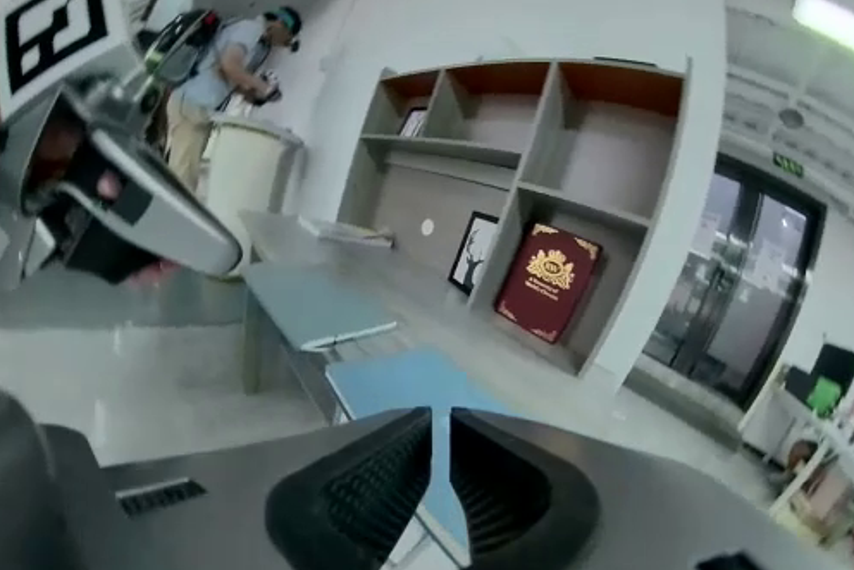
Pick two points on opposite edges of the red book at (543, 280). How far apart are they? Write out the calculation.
Real size ≈ 16.4 cm
Edge pixels: (512, 266), (585, 299)
Size in the image = √((585 − 512)² + (299 − 266)²) = 80 px
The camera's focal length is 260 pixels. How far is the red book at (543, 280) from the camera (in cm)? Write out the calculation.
Depth = focal length × real size / size in the image = 260 × 16.4 / 80 = 53.3 cm
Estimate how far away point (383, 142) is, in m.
0.768
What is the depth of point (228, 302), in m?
0.898
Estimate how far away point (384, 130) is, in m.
0.843
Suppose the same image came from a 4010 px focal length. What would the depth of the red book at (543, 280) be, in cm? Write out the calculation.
Depth = focal length × real size / size in the image = 4010 × 16.4 / 80 = 822.0 cm
